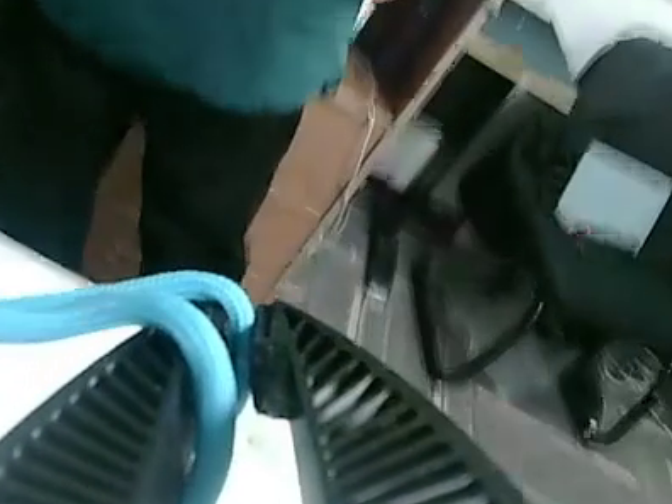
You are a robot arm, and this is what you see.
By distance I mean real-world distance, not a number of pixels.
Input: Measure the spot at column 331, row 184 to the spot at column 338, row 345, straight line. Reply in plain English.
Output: The segment joining the spot at column 331, row 184 and the spot at column 338, row 345 has a length of 1.17 metres.
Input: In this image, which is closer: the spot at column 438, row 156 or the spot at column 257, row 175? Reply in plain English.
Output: Comparing the spot at column 438, row 156 and the spot at column 257, row 175, the smaller distance from the camera belongs to the spot at column 257, row 175.
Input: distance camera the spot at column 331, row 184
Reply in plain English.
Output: The distance from the camera to the spot at column 331, row 184 is 1.28 metres.
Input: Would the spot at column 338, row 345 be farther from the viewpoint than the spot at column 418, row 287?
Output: No
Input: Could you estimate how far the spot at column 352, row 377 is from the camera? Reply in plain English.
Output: Along the camera's viewing axis, the spot at column 352, row 377 is 0.11 metres out.
